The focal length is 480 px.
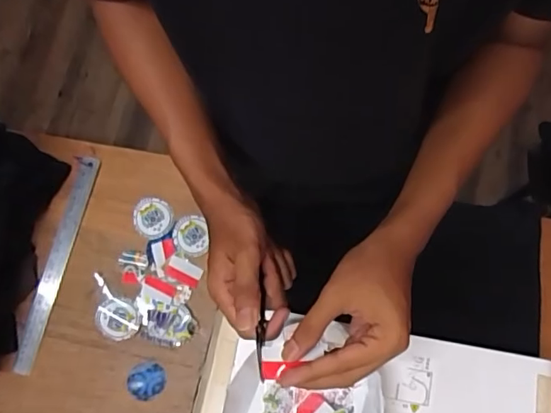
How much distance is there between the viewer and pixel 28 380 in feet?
2.470

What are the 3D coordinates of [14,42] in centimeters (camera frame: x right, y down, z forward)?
(-92.0, -59.0, 184.5)

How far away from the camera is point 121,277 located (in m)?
0.770

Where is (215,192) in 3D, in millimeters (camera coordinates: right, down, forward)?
(-52, -13, 450)

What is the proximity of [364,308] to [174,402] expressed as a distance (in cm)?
45.8

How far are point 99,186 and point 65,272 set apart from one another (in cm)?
13.9

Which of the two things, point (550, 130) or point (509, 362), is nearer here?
point (509, 362)

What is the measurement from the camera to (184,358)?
0.745 meters

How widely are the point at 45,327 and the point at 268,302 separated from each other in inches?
18.60

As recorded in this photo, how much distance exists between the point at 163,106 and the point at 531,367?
494mm

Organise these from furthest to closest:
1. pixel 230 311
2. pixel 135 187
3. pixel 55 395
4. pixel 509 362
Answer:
pixel 135 187 → pixel 55 395 → pixel 509 362 → pixel 230 311

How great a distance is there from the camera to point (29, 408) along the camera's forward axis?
73.1cm

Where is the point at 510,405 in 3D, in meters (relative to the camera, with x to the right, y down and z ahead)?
(0.269, 0.227, 0.530)

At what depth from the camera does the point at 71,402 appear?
0.731 metres

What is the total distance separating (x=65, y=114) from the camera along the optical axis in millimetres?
1733

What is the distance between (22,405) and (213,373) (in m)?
0.347

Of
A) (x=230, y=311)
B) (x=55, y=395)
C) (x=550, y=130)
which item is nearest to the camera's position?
(x=230, y=311)

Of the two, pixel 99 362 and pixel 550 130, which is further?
pixel 550 130

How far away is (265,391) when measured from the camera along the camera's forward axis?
55.2 cm

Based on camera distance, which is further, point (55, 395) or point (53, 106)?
point (53, 106)

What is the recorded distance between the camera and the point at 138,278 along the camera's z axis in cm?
76.9

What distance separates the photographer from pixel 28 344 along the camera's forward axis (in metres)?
0.760

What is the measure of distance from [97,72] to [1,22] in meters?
0.424
